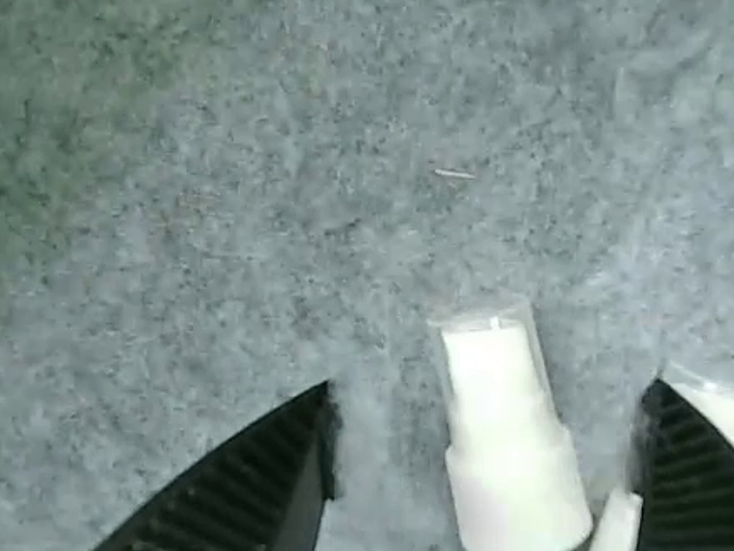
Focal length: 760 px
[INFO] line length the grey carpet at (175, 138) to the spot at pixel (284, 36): 28 millimetres
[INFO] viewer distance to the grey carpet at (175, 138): 141 millimetres
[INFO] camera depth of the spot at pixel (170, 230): 145 millimetres
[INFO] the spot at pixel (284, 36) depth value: 132 millimetres
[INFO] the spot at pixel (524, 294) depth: 133 millimetres
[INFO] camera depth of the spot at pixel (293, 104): 134 millimetres
